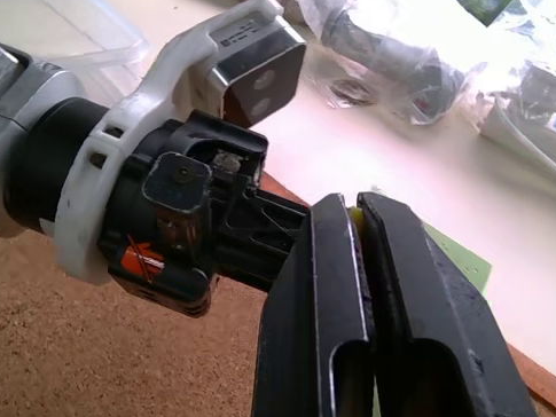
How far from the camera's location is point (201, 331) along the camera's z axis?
230 mm

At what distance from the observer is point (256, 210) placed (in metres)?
0.131

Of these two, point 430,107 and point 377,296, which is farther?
point 430,107

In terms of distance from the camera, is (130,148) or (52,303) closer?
(130,148)

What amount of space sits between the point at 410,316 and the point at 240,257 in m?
0.074

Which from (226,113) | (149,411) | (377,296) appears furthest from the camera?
(149,411)

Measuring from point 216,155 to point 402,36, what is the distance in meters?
0.330

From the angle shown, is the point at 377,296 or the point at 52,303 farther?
the point at 52,303

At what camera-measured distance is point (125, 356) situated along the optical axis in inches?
8.43

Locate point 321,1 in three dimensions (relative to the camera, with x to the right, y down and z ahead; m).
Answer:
(0.043, -0.202, 0.427)

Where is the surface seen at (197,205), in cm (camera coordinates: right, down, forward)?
(-2.0, -0.1, 11.5)

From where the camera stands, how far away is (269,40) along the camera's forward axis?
15.8 cm

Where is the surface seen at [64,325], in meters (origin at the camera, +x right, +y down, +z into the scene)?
(-0.102, 0.056, 0.221)

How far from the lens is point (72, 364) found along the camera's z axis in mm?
207

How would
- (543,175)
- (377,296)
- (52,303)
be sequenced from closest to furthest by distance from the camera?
(377,296) → (52,303) → (543,175)

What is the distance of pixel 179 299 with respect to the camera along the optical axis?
129mm

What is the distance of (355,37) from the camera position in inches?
16.02

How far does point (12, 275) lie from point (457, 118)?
397mm

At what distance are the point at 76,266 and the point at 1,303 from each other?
0.412 feet

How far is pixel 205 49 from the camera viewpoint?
0.149 m

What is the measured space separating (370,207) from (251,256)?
0.050 m

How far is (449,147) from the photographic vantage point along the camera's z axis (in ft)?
1.303

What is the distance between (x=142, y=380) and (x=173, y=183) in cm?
12.7
